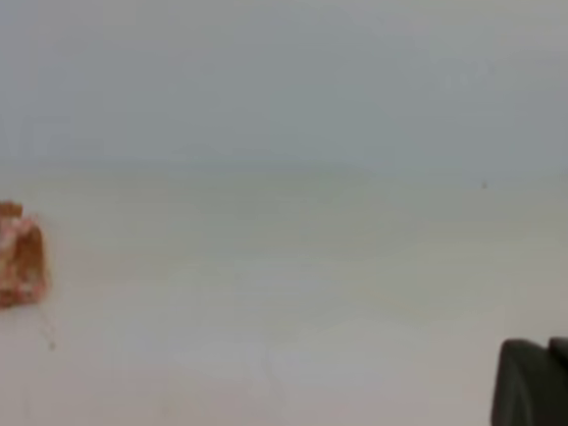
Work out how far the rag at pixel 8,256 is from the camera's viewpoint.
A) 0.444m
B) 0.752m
A
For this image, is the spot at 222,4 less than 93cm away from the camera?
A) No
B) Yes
B
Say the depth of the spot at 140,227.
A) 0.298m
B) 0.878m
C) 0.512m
C
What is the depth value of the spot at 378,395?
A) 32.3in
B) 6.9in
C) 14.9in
C
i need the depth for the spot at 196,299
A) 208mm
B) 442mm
B
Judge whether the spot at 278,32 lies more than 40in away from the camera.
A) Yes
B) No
B
